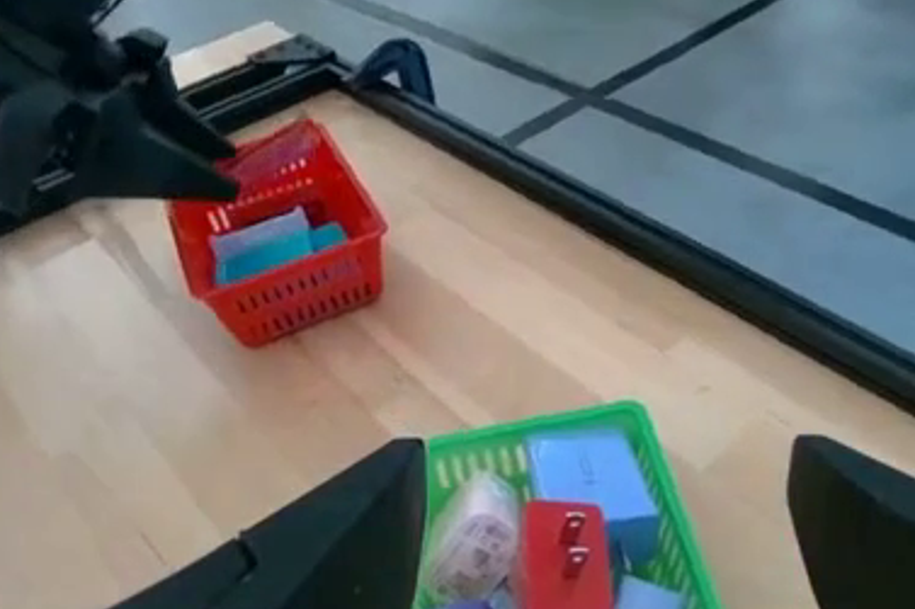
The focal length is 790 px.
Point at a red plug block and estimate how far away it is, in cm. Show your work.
Location: (559, 581)
Opposite edges: (517, 597), (612, 600)
Apparent size = √((612 - 517)² + (600 - 597)²) = 95 px
True size ≈ 3.0 cm
Distance from the camera = focal length × true size / apparent size = 790 × 3.0 / 95 = 24.9 cm
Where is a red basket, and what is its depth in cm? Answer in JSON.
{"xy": [290, 168], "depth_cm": 54.5}
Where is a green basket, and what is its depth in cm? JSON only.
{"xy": [479, 450], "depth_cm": 33.8}
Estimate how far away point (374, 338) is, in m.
0.472
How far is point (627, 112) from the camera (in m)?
2.352
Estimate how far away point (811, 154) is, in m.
2.122
